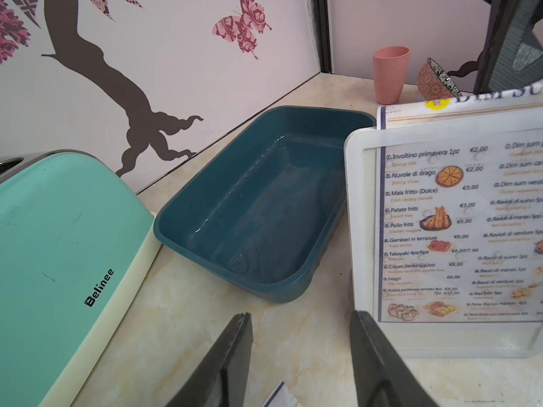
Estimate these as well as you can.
larger camera distance the surface at (407,168) or the surface at (134,265): The surface at (134,265)
depth reading for the surface at (249,224): 40.5 cm
distance camera to the surface at (137,7): 46.5 cm
the surface at (446,329) camera distance: 20.3 cm
